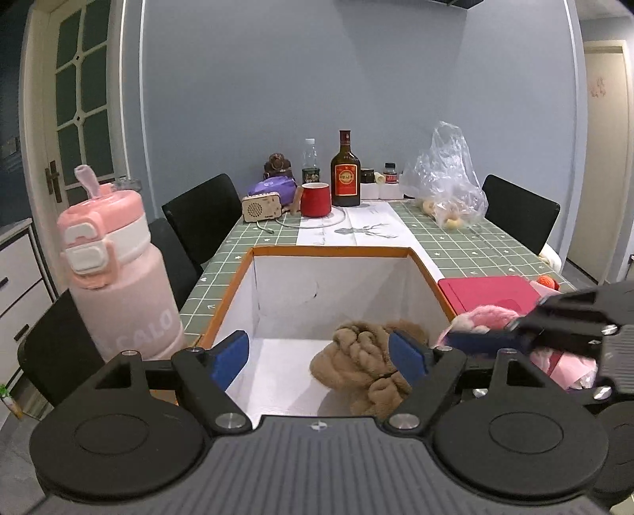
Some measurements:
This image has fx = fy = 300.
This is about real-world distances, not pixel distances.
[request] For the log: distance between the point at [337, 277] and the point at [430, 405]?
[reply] They're about 32.1 cm apart.
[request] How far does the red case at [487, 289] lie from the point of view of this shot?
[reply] Roughly 26.9 cm.
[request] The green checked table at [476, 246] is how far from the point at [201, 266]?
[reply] That's roughly 65.7 cm.
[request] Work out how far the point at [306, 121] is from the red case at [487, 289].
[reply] 91.6 cm
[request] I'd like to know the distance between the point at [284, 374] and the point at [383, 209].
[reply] Straight line: 71.4 cm.
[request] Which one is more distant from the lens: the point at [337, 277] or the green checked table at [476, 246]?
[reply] The green checked table at [476, 246] is further.
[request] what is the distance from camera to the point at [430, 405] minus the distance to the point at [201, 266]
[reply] Depth difference is -57.1 cm.
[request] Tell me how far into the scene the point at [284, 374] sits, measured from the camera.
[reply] That's 32.2 cm.
